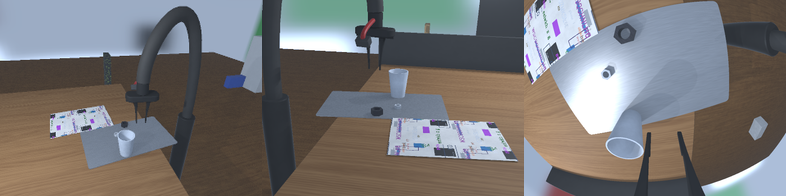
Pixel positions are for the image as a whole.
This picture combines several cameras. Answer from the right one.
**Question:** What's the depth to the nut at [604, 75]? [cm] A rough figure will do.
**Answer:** 20 cm.

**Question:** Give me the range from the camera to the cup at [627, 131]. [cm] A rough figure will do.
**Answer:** 18 cm.

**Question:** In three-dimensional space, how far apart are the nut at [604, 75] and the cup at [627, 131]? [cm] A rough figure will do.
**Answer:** 11 cm.

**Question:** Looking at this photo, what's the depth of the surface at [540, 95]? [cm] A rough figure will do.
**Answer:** 22 cm.

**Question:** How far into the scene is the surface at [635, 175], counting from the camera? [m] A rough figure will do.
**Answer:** 0.43 m.

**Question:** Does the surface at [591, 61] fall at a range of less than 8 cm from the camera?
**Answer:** Nope.

